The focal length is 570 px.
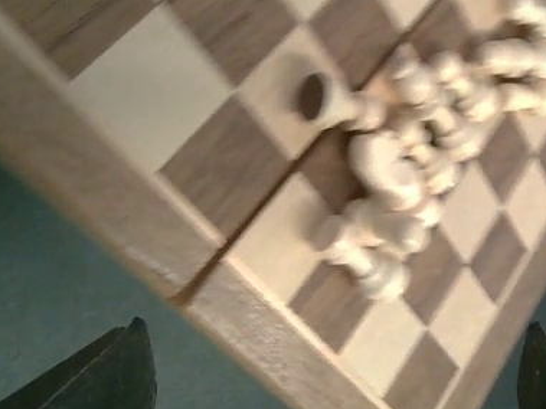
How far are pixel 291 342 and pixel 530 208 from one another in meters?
0.13

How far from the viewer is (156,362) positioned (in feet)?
0.59

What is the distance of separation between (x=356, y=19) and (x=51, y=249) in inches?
4.40

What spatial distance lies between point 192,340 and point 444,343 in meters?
0.10

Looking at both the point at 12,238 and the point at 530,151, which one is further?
the point at 530,151

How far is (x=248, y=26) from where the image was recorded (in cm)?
15.5

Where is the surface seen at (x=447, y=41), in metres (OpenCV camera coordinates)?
(0.064, -0.060, 0.198)

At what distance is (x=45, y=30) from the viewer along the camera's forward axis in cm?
13.0

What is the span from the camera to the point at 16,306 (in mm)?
158

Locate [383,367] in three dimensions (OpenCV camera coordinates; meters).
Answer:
(0.040, 0.058, 0.204)

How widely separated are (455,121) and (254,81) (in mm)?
82

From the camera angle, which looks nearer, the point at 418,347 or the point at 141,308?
the point at 141,308

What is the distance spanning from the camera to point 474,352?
0.762 feet

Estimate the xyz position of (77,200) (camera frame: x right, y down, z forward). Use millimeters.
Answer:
(-46, -1, 139)

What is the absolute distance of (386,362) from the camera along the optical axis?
20.4cm

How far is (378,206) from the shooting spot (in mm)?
178

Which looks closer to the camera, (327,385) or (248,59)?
(248,59)

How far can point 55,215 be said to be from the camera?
0.16 meters

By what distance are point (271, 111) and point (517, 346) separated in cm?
20.2

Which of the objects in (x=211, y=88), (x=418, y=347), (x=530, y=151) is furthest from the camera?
(x=530, y=151)

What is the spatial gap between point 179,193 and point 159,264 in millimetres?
19

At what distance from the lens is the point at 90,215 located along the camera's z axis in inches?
5.57

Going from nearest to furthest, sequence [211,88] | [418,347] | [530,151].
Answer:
[211,88]
[418,347]
[530,151]
